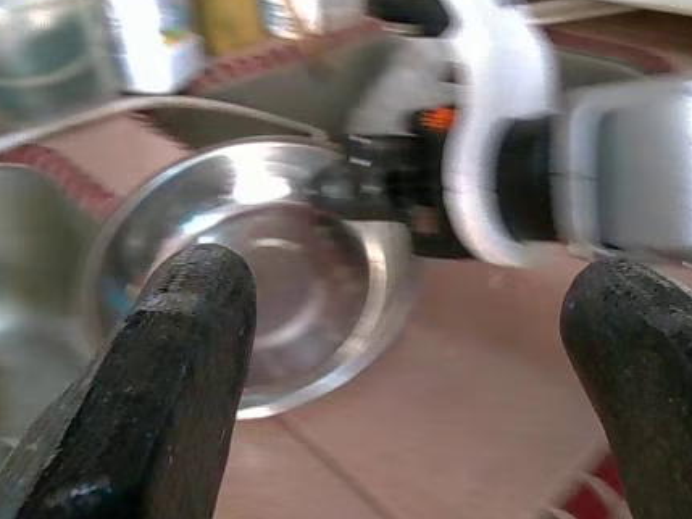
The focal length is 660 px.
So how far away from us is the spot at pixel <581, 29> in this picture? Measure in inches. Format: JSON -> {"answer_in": 26.5}
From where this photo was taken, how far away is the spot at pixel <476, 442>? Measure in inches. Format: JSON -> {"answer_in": 9.6}
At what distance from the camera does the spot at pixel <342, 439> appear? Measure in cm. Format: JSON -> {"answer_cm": 25.0}
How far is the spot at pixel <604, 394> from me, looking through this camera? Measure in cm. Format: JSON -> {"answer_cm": 8.9}
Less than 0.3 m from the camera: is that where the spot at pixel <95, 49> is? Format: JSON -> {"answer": false}
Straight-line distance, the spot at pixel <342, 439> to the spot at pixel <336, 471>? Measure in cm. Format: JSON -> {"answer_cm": 1.4}
